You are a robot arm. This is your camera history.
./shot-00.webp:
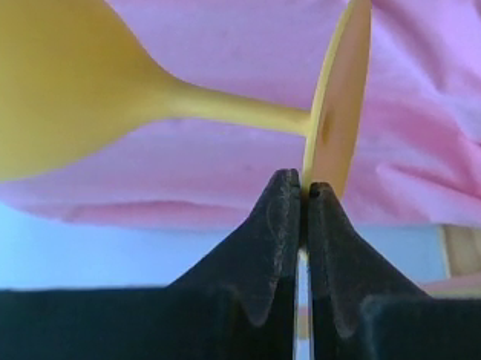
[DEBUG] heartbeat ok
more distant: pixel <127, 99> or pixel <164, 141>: Pixel <164, 141>.
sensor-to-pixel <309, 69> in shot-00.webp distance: 19 inches.
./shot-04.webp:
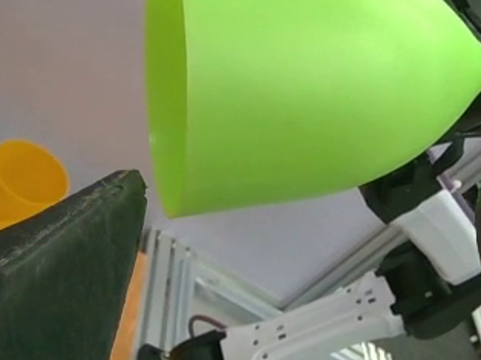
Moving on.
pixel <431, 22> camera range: 6 inches.
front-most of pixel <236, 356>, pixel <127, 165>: Pixel <236, 356>.
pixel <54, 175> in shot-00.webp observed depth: 22 inches.
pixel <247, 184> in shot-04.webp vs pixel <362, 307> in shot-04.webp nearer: Pixel <247, 184> in shot-04.webp.
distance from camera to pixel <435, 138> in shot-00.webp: 21 inches.
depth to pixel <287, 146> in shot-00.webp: 21 inches.
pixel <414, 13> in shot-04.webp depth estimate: 6 inches.
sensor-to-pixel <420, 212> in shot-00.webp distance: 23 inches.
